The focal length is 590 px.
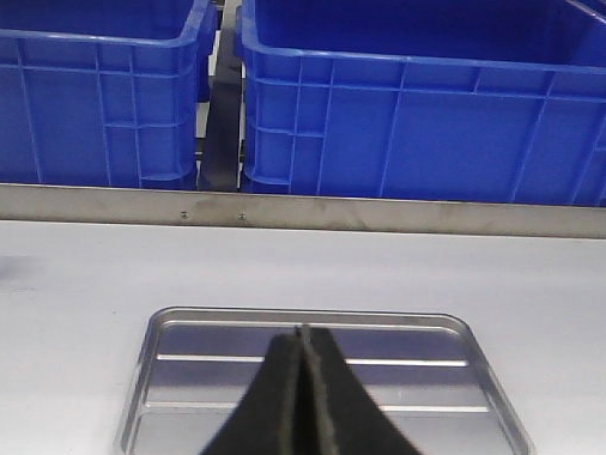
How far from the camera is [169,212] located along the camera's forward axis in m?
0.58

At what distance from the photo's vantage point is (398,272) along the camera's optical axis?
1.754 ft

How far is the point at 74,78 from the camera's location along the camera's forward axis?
20.01 inches

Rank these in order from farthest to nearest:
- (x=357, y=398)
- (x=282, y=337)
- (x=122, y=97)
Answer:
(x=122, y=97) > (x=282, y=337) > (x=357, y=398)

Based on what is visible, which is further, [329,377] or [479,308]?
[479,308]

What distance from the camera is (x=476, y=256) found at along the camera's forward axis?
57.1 centimetres

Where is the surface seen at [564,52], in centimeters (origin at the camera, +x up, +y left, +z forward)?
(22.2, -33.1, 75.5)

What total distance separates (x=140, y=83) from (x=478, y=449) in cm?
38.9

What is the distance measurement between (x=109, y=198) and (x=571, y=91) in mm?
441

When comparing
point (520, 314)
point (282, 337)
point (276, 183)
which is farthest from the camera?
point (276, 183)

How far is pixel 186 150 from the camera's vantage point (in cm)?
57.5

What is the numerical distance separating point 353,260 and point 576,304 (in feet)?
0.63

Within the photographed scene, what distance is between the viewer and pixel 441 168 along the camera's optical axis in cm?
58.5

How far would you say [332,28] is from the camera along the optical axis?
2.628 ft

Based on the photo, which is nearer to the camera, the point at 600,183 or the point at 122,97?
the point at 122,97

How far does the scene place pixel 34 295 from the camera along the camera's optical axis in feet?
1.50

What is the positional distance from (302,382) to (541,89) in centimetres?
51.6

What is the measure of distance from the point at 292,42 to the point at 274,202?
12.63 inches

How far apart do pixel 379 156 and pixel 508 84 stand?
5.18 inches

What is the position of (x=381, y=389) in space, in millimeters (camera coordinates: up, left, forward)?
(-106, -51, 391)

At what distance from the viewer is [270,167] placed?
575 mm

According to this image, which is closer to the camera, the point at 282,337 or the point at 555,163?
the point at 282,337

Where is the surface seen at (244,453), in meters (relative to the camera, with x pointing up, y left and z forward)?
(-0.028, 0.007, 0.074)
